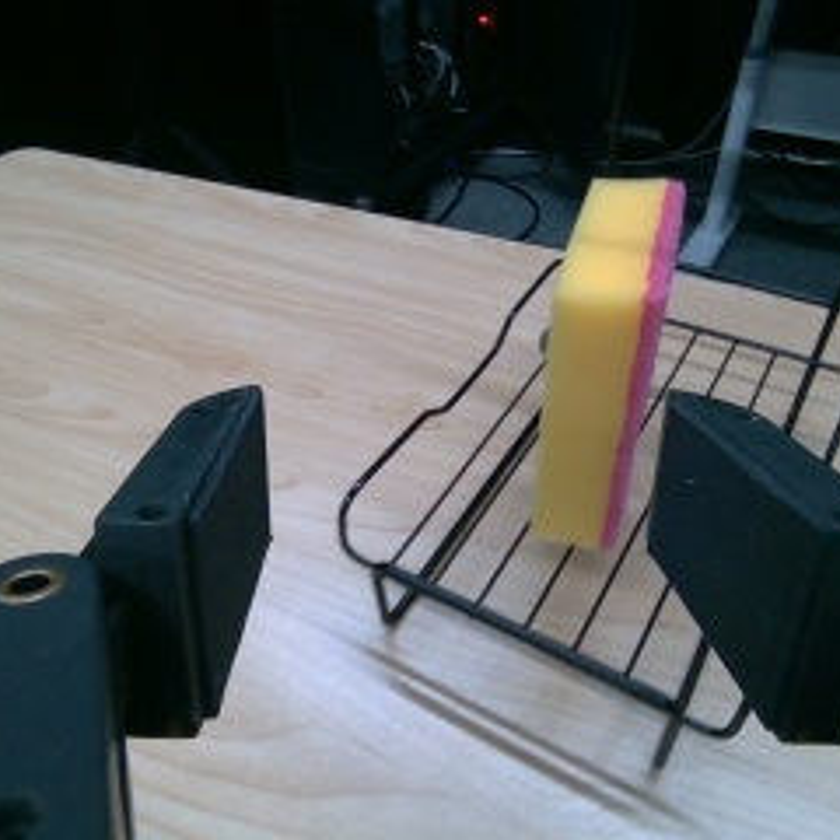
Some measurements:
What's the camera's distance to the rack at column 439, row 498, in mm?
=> Around 341 mm.
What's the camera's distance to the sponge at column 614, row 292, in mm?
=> Around 204 mm.
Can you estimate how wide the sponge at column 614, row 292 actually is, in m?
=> Around 0.029 m.
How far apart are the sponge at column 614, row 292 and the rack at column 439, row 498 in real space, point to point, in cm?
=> Around 15.8 cm.
